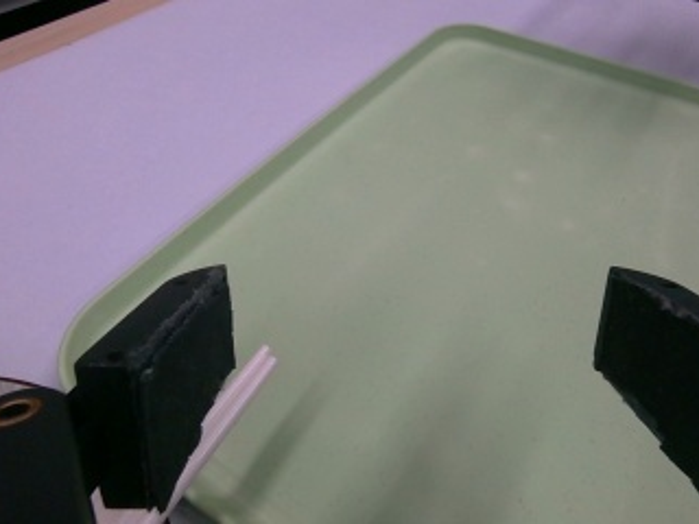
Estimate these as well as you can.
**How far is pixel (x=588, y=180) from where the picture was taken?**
10.7 inches.

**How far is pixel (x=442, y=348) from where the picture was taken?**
8.0 inches.

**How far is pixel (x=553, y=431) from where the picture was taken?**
7.0 inches.

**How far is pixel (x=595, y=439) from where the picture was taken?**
6.9 inches.

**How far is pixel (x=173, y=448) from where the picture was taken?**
2.9 inches.

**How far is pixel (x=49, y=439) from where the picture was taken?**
2.3 inches.

